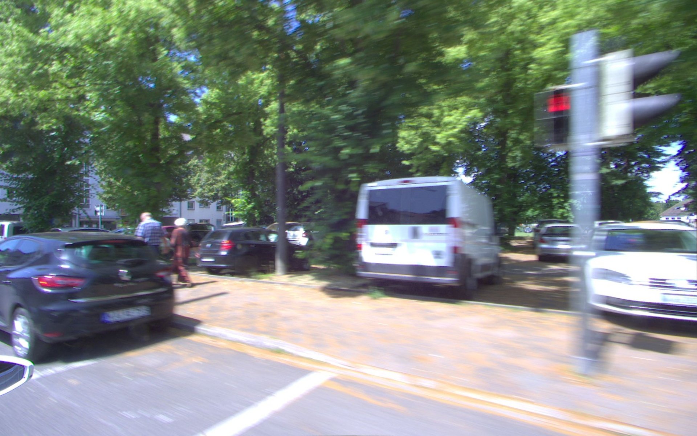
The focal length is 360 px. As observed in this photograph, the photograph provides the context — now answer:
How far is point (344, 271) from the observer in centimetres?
868

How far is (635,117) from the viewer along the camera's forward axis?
10.3 feet

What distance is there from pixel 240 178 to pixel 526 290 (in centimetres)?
2300

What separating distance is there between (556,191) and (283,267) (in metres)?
23.3

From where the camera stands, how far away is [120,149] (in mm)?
13603

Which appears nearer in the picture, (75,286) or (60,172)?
(75,286)

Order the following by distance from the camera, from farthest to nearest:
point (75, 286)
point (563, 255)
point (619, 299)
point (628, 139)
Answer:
point (563, 255) → point (619, 299) → point (75, 286) → point (628, 139)

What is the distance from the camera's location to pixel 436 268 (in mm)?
6237

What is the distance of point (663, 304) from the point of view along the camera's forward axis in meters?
4.41

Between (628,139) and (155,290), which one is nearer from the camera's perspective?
(628,139)

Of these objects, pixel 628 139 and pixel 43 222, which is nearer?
pixel 628 139

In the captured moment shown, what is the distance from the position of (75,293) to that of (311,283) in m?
4.77

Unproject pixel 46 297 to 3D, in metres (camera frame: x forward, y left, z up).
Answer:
(3.85, 3.26, -0.76)

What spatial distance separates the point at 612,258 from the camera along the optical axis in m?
5.32

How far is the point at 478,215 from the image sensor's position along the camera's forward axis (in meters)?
7.35

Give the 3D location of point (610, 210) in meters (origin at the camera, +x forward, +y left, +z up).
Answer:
(29.60, -21.71, 1.12)

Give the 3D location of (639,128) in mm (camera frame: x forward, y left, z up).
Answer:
(3356, -2734, 873)

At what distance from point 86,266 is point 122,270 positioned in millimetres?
364

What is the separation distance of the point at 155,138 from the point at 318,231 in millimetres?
8549

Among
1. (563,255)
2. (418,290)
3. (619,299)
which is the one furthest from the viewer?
(563,255)

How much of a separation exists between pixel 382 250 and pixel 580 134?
3925mm

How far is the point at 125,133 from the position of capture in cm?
1145

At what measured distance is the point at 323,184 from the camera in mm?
7891
